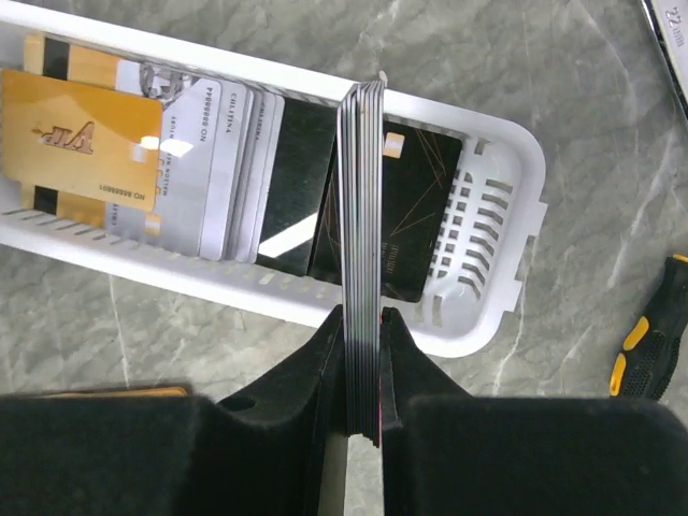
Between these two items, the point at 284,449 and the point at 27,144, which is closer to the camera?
the point at 284,449

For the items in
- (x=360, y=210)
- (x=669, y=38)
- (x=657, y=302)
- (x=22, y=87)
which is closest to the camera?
(x=360, y=210)

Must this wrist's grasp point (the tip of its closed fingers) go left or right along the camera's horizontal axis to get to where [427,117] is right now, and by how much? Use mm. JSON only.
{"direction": "right", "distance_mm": 29}

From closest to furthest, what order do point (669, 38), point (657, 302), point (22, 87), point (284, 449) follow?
point (284, 449), point (669, 38), point (657, 302), point (22, 87)

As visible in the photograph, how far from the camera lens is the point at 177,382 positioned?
0.286 metres

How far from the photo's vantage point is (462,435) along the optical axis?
0.101ft

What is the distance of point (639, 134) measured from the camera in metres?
0.212

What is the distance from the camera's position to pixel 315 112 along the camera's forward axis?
22.6 centimetres

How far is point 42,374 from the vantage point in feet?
0.985

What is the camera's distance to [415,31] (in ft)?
0.720

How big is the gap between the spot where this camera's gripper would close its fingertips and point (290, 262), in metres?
0.104

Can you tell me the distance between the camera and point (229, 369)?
27.8 cm

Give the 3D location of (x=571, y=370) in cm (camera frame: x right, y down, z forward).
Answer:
(12.4, 6.1, 24.4)

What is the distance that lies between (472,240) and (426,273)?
29 mm

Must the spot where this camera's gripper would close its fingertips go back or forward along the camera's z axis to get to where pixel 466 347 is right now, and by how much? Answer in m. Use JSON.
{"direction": "forward", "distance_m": 0.060}

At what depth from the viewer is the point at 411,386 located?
82 millimetres

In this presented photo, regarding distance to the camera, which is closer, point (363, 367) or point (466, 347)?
point (363, 367)

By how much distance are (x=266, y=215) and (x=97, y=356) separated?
14.3 cm

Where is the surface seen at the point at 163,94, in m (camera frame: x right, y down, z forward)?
(-0.085, -0.078, 0.227)

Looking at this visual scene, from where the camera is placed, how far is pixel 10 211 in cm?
25.4

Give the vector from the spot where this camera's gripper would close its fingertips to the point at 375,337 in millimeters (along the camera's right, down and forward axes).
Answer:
(0, 0, -43)

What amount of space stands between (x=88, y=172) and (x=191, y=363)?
11.8 cm

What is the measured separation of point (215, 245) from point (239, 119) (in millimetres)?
63

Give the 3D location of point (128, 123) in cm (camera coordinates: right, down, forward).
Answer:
(-10.3, -6.5, 23.3)

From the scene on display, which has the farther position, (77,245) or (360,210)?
(77,245)

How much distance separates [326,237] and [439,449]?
0.212 m
